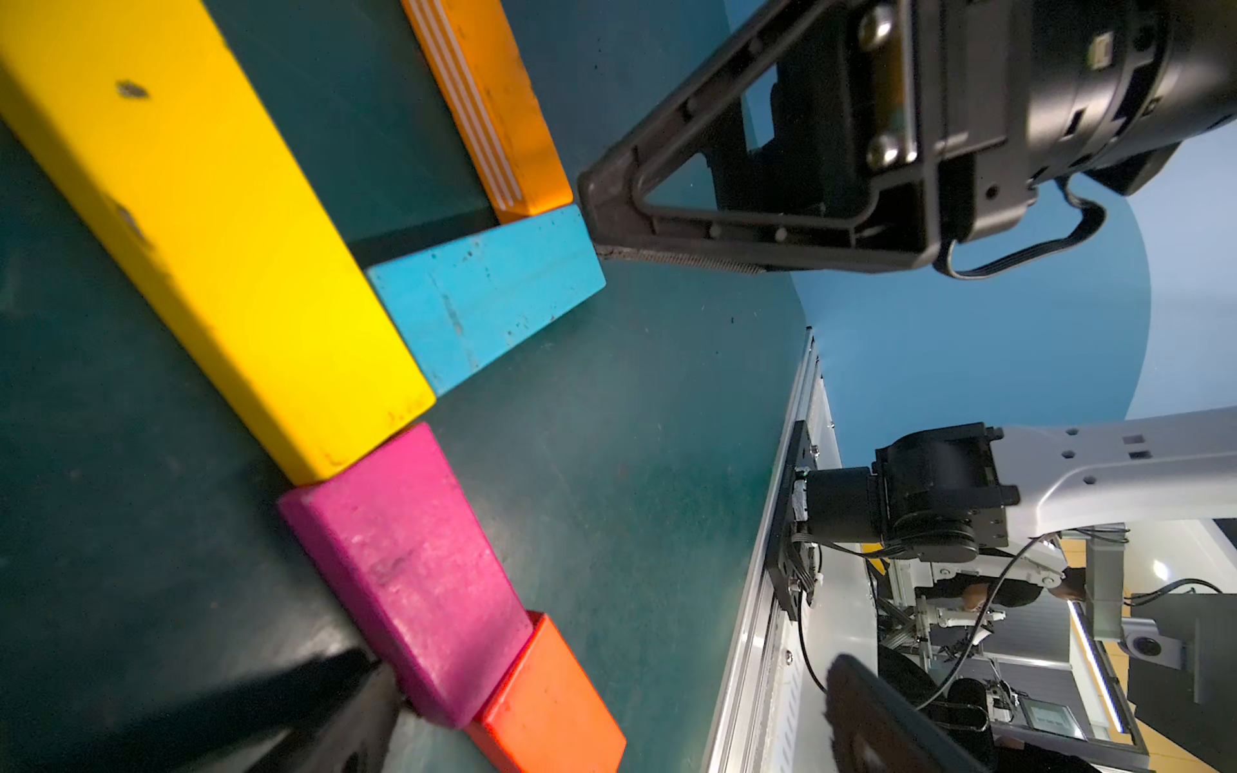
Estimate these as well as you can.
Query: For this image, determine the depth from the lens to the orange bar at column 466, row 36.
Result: Approx. 4.6 in.
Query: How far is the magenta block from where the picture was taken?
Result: Approx. 3.4 in.
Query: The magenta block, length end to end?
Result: Approx. 2.3 in.
